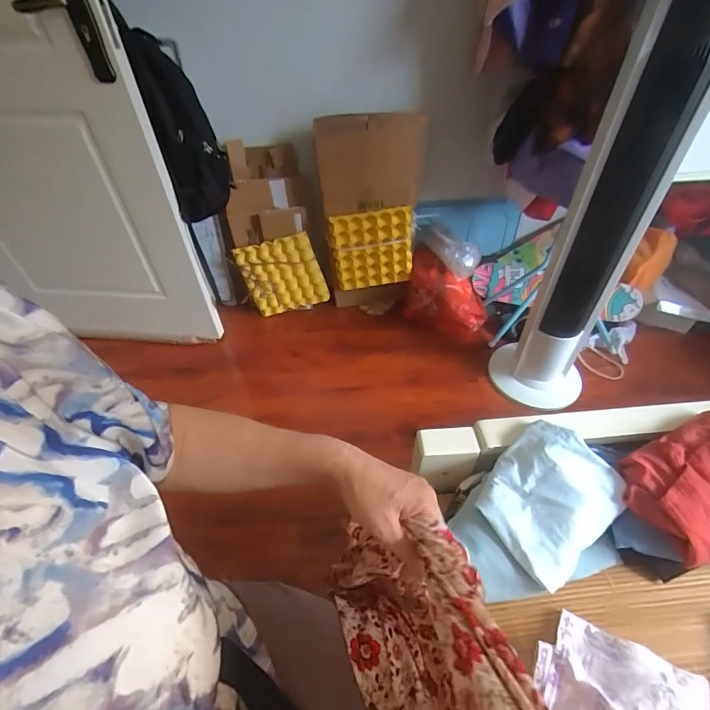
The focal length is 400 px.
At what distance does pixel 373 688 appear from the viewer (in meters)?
0.404

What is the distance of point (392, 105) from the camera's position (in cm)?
123.5

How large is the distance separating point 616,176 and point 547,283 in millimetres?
350

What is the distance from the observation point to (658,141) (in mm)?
796

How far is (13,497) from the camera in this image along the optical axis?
0.649 feet

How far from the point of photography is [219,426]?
1.326 ft

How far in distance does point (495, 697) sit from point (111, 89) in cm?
131.5

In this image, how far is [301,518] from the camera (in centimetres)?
102.8

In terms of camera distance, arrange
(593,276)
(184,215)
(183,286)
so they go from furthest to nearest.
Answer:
(183,286)
(184,215)
(593,276)

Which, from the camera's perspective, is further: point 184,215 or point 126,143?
point 184,215

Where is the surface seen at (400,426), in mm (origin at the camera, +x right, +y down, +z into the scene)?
(150, 239, 1322)

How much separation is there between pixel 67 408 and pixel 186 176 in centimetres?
110.4

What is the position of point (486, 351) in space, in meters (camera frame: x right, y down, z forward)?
(0.477, -0.013, 1.445)

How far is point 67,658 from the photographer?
197 millimetres

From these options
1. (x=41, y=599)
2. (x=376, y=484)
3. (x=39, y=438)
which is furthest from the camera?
(x=376, y=484)

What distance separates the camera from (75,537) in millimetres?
221

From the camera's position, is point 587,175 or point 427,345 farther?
point 427,345

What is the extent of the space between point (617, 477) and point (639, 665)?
0.225m

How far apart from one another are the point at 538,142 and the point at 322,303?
0.892 meters

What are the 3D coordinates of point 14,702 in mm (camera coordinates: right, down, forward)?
(-152, 155, 178)

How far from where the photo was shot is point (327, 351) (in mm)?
1473

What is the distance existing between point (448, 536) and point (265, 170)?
1375 mm
